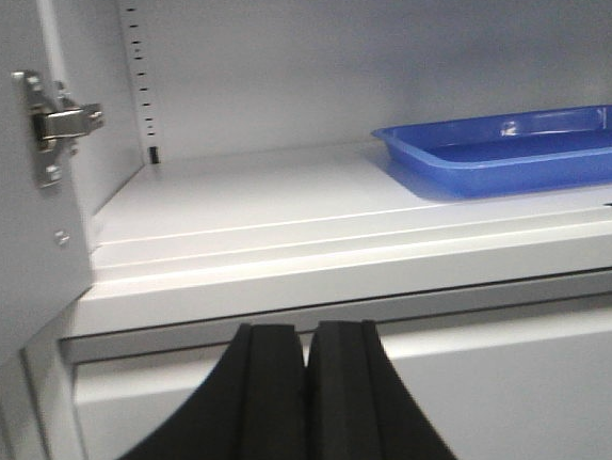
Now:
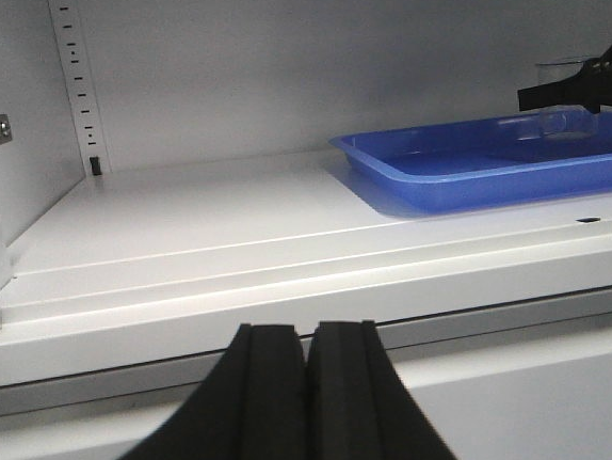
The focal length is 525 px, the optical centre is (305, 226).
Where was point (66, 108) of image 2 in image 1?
[129, 101]
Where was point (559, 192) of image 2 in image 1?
[588, 179]
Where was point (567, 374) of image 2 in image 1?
[588, 345]
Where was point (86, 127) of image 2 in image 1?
[147, 119]
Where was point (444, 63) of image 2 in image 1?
[484, 57]
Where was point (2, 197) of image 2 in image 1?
[82, 179]
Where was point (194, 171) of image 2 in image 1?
[244, 160]
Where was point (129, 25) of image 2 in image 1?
[187, 24]
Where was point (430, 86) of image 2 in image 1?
[470, 80]
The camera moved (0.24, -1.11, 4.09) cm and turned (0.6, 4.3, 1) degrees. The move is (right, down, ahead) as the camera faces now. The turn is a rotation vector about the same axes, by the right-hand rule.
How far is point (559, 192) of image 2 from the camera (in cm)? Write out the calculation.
Same point in image 1: (588, 179)
Lens distortion: small
Corrected for the turn = (588, 179) rotated by (-0.6, -4.3, -1) degrees = (538, 182)
Disparity in x = 538 − 559 = -21 px
Pixels from centre = 538 − 305 = 233 px
Depth = (focal length × move right − pixels from centre × move ahead) ÷ disparity = (525 × 0.24 − 233 × 4.09) ÷ (-21) = (126 − 952.97) ÷ (-21) = -826.97 ÷ (-21) = 39.4 cm
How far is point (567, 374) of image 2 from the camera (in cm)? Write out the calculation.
Same point in image 1: (588, 345)
Lens distortion: small
Corrected for the turn = (588, 345) rotated by (-0.6, -4.3, -1) degrees = (542, 342)
Disparity in y = 342 − 374 = -32 px
Pixels from centre = 342 − 226 = 116 px
Depth = (focal length × move down − pixels from centre × move ahead) ÷ disparity = (525 × (-1.11) − 116 × 4.09) ÷ (-32) = (-582.75 − 474.44) ÷ (-32) = -1057.19 ÷ (-32) = 33.0 cm
